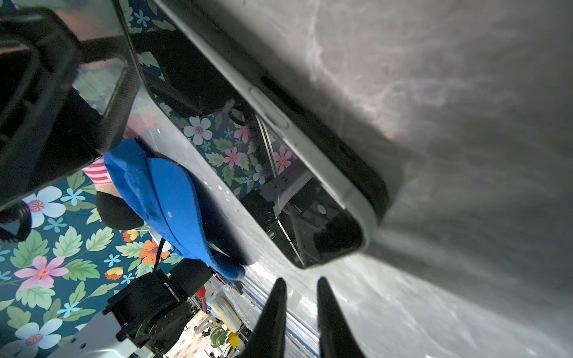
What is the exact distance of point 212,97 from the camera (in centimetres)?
9.1

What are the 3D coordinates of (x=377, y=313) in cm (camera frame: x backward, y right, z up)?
(-11.8, 4.6, -7.7)

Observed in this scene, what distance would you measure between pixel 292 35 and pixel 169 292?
1.387 feet

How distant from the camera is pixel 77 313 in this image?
1.736 ft

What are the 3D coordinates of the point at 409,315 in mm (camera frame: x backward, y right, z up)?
(-100, 55, -66)

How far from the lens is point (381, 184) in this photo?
0.232ft

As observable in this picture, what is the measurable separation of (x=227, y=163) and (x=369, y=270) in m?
0.089

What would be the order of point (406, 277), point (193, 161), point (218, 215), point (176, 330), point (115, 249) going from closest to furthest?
point (406, 277)
point (193, 161)
point (218, 215)
point (176, 330)
point (115, 249)

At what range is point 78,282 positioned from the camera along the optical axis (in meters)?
0.520

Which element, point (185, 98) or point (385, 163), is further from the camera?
point (185, 98)

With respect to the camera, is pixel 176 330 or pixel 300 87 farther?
pixel 176 330

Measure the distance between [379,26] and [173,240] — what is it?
0.968 ft

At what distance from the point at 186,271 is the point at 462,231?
0.437 metres

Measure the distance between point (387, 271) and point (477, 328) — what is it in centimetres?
3.4

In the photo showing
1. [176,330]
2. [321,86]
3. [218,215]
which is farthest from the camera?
[176,330]

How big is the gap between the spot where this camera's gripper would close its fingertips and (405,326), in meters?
0.064

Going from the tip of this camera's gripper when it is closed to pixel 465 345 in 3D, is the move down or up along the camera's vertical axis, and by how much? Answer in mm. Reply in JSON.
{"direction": "down", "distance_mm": 19}

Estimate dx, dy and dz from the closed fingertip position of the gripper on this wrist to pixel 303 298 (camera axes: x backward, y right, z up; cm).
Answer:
(-9.4, 0.5, -6.0)

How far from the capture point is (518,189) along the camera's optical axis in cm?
4.7

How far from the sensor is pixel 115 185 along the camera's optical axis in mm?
327

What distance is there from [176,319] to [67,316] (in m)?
0.449

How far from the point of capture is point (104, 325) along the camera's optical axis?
289mm

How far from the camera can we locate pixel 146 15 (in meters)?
0.085

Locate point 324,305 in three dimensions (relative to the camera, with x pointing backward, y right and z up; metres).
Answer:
(-0.074, 0.009, -0.046)

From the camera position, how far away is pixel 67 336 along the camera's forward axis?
521 millimetres

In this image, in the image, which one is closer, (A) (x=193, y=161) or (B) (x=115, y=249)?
(A) (x=193, y=161)

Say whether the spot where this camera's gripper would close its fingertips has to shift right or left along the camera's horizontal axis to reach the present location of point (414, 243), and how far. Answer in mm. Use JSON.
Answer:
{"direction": "right", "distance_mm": 44}
